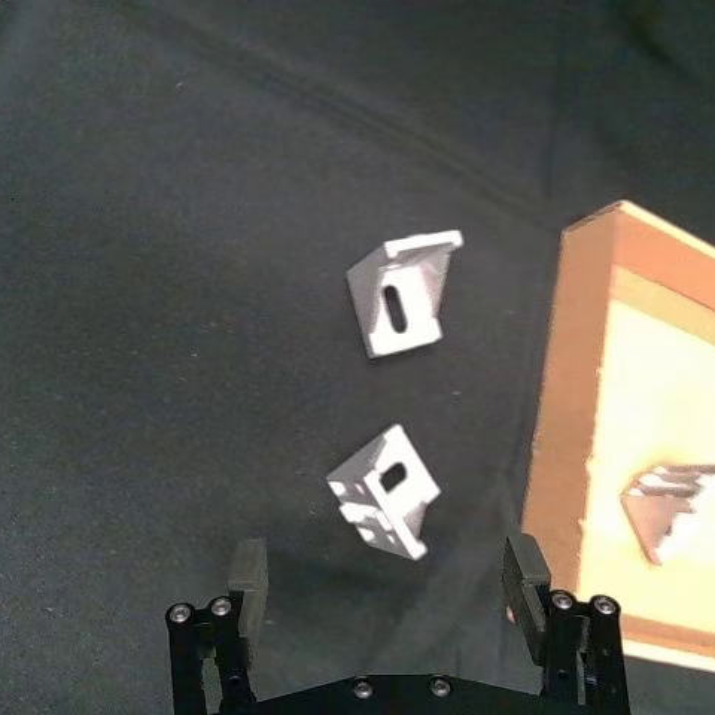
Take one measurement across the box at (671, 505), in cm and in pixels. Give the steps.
Actual size ≈ 20.2 cm
Edges: (671, 225), (671, 662)
Size in pixels = 662 - 225 = 437 px
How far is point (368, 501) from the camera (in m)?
0.216
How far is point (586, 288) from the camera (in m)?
0.281
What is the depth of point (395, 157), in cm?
27.8
